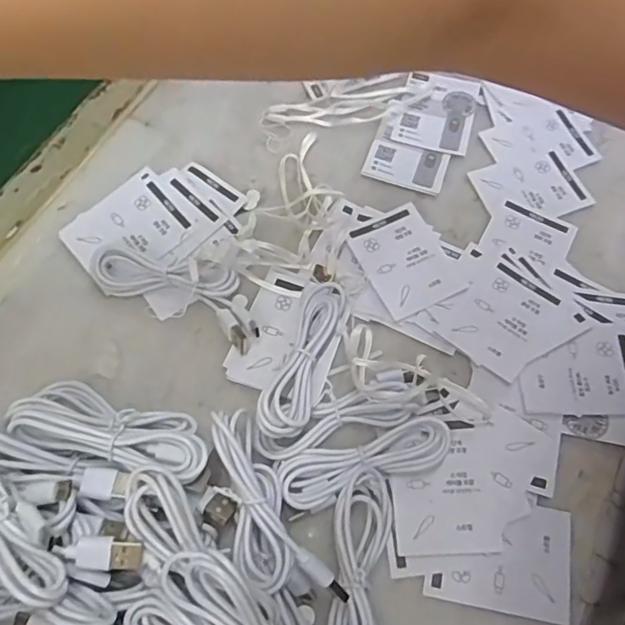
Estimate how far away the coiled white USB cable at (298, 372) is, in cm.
31.0
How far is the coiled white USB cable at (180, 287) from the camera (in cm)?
33.4
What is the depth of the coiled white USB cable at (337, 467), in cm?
29.7
